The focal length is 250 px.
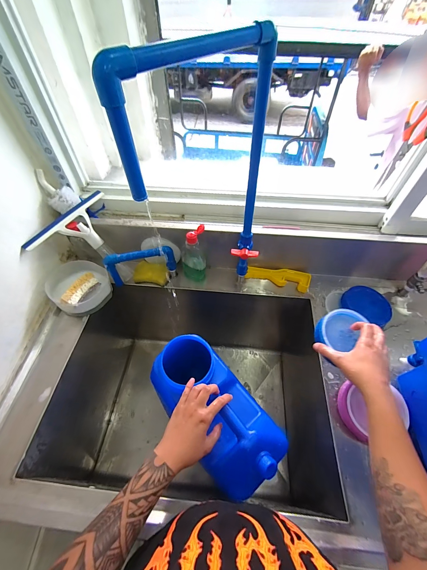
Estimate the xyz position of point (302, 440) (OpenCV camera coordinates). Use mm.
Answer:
(239, 415, 664)

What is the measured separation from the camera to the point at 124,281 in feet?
2.370

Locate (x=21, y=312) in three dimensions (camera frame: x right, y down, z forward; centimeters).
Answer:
(-45.1, 6.5, 58.2)

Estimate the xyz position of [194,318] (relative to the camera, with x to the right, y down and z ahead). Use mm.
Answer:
(-74, 128, 944)

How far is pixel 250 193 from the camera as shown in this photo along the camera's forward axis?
509mm

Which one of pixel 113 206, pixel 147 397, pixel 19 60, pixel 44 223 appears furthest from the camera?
pixel 147 397

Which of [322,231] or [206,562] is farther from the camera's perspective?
[322,231]

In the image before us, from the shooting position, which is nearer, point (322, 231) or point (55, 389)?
point (55, 389)

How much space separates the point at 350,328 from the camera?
51.4cm

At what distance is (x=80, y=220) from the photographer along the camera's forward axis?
0.646 m

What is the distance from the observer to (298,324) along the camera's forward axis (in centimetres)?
88.9

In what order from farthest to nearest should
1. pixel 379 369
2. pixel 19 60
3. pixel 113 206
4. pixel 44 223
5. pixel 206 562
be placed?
pixel 113 206 → pixel 44 223 → pixel 19 60 → pixel 379 369 → pixel 206 562

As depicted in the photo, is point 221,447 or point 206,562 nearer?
point 206,562

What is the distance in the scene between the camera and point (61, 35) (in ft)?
1.976

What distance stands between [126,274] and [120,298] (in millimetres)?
140

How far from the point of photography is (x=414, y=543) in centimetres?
28.6

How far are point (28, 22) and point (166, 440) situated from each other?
0.892m

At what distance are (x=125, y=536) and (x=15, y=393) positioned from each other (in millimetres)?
383

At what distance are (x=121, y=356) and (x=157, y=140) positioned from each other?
833mm

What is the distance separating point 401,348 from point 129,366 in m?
0.865

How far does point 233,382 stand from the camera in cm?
56.8

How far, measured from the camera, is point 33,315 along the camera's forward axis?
0.616m

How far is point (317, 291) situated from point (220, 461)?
0.481m
